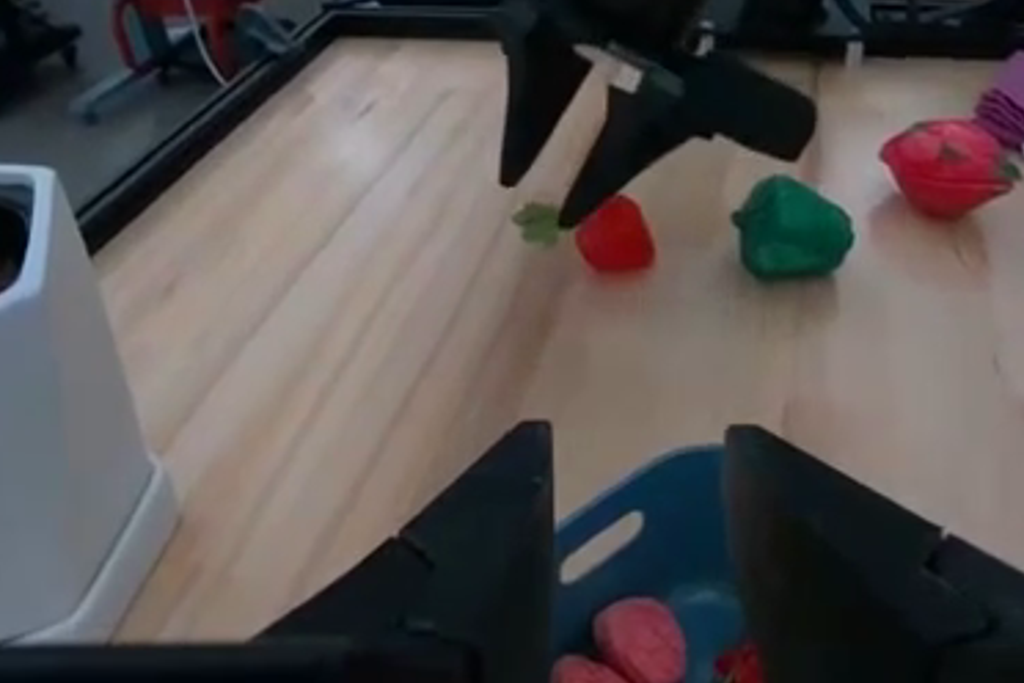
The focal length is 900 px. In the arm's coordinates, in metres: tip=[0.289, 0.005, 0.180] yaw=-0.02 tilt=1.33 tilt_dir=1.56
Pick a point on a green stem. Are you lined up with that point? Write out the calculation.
Green stem: pixel (540, 224)
Spot straight below the gripper: below the picture
Gap right in the picture ≈ -0.024 m
Gap up in the picture ≈ 0.325 m
Picture right, in the arm's axes = (cos(yaw), sin(yaw)) = (cos(-0.02), sin(-0.02)) = (1.000, -0.020)
Picture up, in the arm's axes = (-sin(yaw), cos(yaw)) = (0.020, 1.000)
Move = gap right × picture right + gap up × picture up = -0.024 × (1.000, -0.020) + 0.325 × (0.020, 1.000) = (-0.018, 0.325) m
New position = tip + move = (0.289, 0.005) + (-0.018, 0.325) = (0.271, 0.330) m
Distance to move = √((-0.018)² + 0.325²) = 0.325 m
Lined up (within 0.02 m)? 0.325 ≥ 0.02, so no
